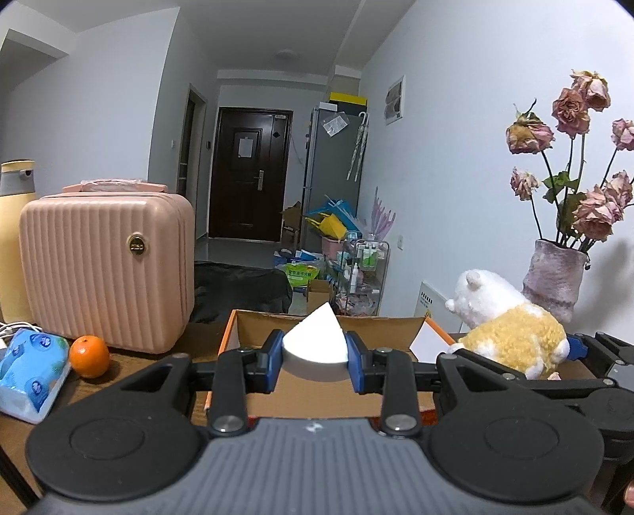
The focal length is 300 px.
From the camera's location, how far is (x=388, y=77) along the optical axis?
6.942ft

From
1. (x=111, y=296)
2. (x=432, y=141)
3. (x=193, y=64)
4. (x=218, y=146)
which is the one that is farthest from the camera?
(x=218, y=146)

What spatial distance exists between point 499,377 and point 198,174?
415.7 centimetres

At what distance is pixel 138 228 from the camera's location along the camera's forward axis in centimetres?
32.8

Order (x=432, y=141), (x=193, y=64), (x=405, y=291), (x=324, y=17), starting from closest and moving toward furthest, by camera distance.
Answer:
(x=432, y=141)
(x=405, y=291)
(x=324, y=17)
(x=193, y=64)

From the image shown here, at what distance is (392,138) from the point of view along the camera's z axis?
206.2cm

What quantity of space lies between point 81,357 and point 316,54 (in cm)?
395.9

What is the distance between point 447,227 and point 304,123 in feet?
12.243

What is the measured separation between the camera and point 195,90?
293.8 centimetres

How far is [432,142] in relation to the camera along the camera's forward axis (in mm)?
1443

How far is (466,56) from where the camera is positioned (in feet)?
3.328

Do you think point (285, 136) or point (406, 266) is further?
point (285, 136)

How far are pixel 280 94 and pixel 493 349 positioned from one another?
190.81 inches

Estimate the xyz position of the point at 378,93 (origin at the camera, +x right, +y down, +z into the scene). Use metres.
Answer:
(0.587, -1.607, 2.402)

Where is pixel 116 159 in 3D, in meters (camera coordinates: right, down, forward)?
(-1.809, -0.955, 2.127)

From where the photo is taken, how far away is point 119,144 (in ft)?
6.861

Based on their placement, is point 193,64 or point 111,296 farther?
point 193,64

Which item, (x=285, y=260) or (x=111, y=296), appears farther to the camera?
(x=285, y=260)

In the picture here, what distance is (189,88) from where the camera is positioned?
272.5 cm

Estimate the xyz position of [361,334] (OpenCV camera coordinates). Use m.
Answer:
(0.077, 0.116, 0.481)

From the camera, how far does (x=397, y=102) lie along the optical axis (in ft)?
6.211

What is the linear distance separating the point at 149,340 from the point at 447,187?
53.77 inches

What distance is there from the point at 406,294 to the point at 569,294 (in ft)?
4.274
